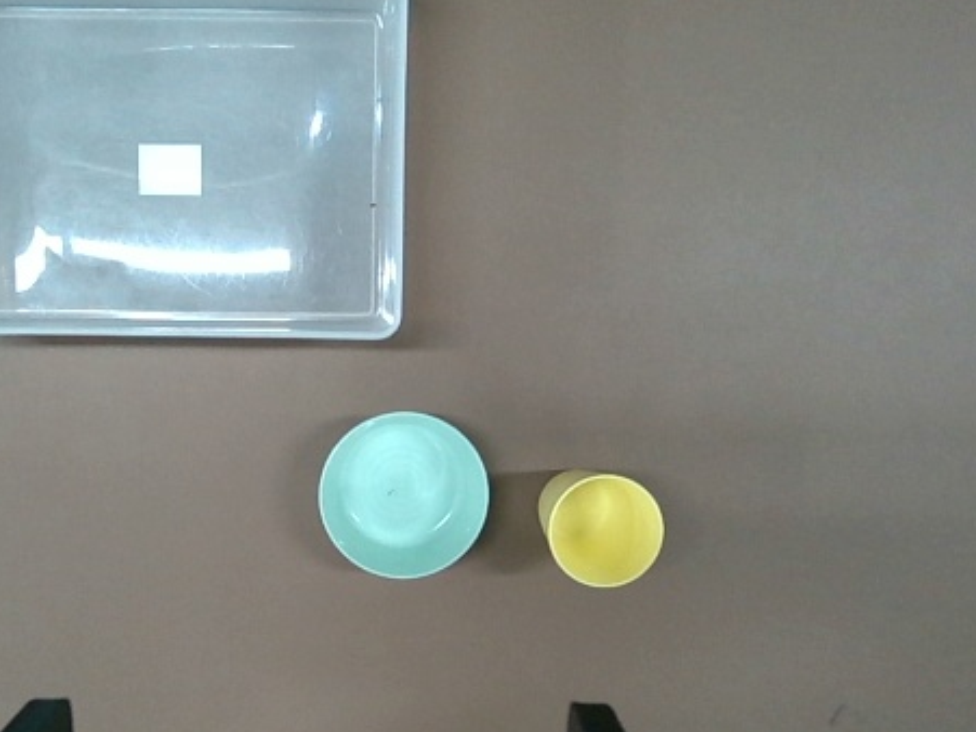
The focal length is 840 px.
1. Does the bowl at x=405, y=492 fit in 8.3 cm of space side to side? True or false?
false
2. The cup at x=607, y=529 and the bowl at x=405, y=492: distance (cm)?
15.0 cm
3. will need to grip the cup at x=607, y=529, how wide is it
Answer in cm.
8.4 cm
